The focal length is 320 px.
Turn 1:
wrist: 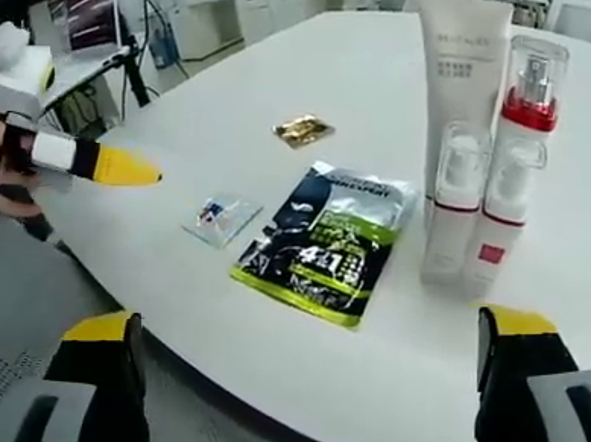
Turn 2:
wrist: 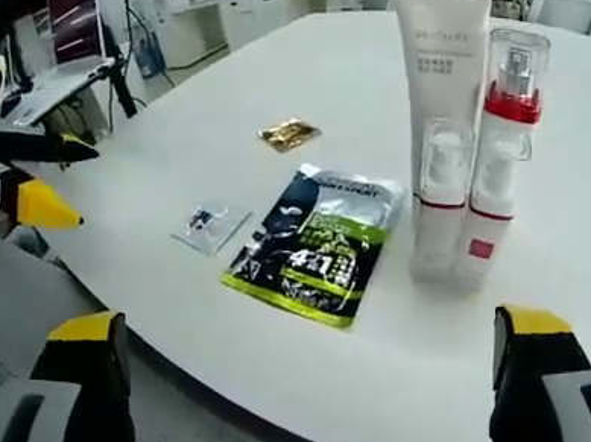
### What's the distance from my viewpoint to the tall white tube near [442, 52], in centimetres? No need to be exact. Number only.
16

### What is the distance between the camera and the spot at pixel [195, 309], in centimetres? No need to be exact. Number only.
25

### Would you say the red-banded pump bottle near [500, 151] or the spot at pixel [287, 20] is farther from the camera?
spot at pixel [287, 20]

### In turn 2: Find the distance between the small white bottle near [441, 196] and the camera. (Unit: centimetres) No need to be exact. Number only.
16

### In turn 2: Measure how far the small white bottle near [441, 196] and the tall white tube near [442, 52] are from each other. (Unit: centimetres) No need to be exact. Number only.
9

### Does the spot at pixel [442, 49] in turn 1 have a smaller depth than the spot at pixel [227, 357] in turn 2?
yes

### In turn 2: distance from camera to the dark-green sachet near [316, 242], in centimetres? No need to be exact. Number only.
27

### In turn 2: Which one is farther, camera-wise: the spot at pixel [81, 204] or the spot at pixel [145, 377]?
spot at pixel [81, 204]

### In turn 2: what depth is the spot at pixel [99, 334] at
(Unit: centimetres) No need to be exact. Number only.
8

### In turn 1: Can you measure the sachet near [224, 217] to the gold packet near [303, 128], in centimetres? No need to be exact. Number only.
17

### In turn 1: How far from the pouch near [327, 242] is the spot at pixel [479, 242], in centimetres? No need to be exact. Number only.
13

